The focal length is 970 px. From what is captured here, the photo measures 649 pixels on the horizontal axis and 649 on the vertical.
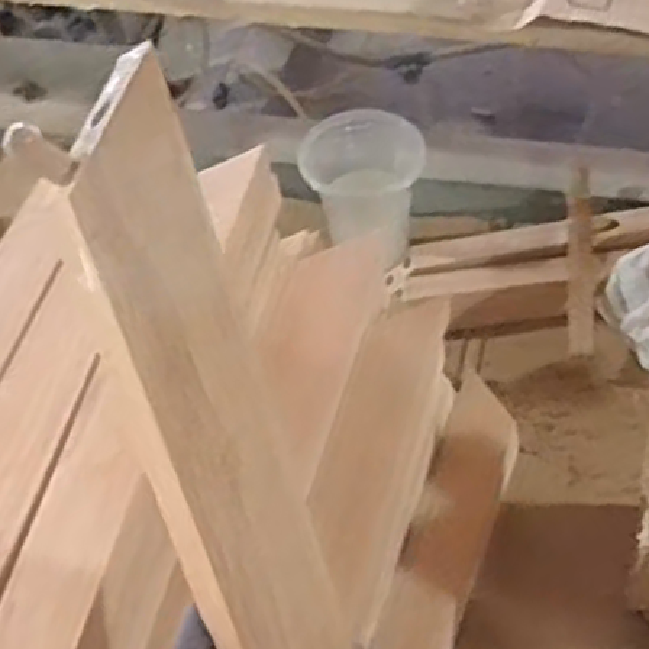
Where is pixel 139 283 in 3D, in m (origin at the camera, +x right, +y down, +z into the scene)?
(-0.071, -0.015, 0.380)

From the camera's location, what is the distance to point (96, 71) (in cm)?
115.5

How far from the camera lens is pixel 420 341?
762mm

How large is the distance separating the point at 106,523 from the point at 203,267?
0.583 feet

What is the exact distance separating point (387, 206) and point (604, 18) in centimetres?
25.2

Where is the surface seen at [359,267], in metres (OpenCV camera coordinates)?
(0.031, -0.047, 0.814)

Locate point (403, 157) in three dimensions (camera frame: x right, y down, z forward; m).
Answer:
(0.076, -0.158, 0.928)

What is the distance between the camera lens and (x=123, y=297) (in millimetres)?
376

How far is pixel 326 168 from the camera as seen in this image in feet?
3.070

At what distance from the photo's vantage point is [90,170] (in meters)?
0.371

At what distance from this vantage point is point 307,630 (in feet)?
1.370

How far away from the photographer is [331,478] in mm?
650

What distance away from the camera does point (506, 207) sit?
3.287 feet

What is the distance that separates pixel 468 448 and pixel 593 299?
0.208 meters

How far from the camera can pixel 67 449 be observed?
1.760ft

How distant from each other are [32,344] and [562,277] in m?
0.510
